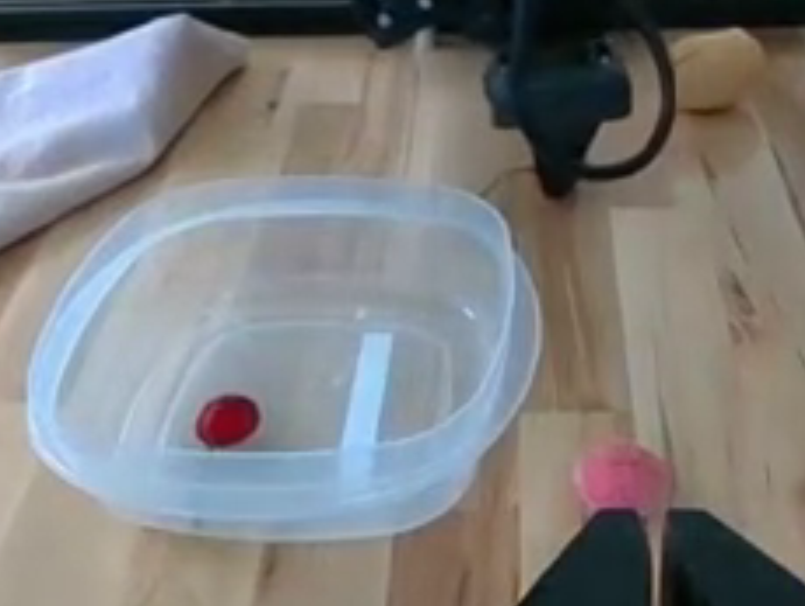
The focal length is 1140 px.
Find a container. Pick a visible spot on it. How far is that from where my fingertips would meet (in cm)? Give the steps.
Where the fingertips would meet: pixel (673, 570), depth ≈ 11.0 cm
Container: pixel (323, 295), depth ≈ 49.6 cm
Ahead = object depth - fingertip depth = 49.6 - 11.0 = 38.6 cm
Right of the fingertips ≈ -11.7 cm
Down from the fingertips ≈ -5.2 cm
Total distance = √(ahead² + right² + down²) = √(38.6² + (-11.7)² + (-5.2)²) = 40.7 cm
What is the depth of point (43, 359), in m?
0.442
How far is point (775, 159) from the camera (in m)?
0.588
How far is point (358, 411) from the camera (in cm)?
43.9
